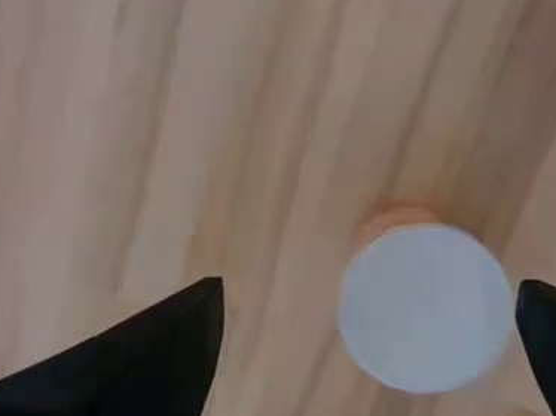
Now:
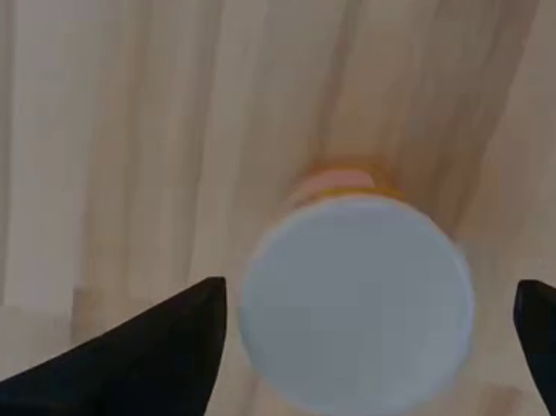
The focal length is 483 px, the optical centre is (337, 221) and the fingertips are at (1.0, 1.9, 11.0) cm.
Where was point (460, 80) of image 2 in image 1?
[508, 144]
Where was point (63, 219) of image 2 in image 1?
[176, 231]
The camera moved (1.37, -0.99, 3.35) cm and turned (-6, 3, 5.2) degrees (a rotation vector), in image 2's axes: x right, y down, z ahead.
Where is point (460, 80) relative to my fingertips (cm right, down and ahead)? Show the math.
Same point in image 1: (508, 144)
Lens distortion: small
Corrected for the turn = (508, 144) rotated by (6, -3, -5.2) degrees = (474, 79)
Disparity in x = 474 − 460 = 14 px
Pixels from centre = 474 − 337 = 137 px
Depth = (focal length × move right − pixels from centre × move ahead) / disparity = (483 × 1.37 − 137 × 3.35) / 14 = (661.71 − 458.95) / 14 = 202.76 / 14 = 14.5 cm
Right of the camera = (x − centre x) × depth / focal length = (460 − 337) × 14.5 / 483 = 3.7 cm
Down from the camera = (y − centre y) × depth / focal length = (80 − 221) × 14.5 / 483 = -4.2 cm
Offset = (right, down, depth) − fingertips = (3.7, -4.2, 14.5) − (1.0, 1.9, 11.0) = (2.7, -6.1, 3.5) cm
Between the fingers? no
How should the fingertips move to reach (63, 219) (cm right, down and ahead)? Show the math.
Same point in image 1: (176, 231)
Lens distortion: small
Corrected for the turn = (176, 231) rotated by (6, -3, -5.2) degrees = (146, 196)
Disparity in x = 146 − 63 = 83 px
Pixels from centre = 146 − 337 = -191 px
Depth = (focal length × move right − pixels from centre × move ahead) / disparity = (483 × 1.37 − (-191) × 3.35) / 83 = (661.71 − (-639.85)) / 83 = 1301.56 / 83 = 15.7 cm
Right of the camera = (x − centre x) × depth / focal length = (63 − 337) × 15.7 / 483 = -8.9 cm
Down from the camera = (y − centre y) × depth / focal length = (219 − 221) × 15.7 / 483 = -0.1 cm
Offset = (right, down, depth) − fingertips = (-8.9, -0.1, 15.7) − (1.0, 1.9, 11.0) = (-9.9, -2.0, 4.7) cm
Between the fingers? no
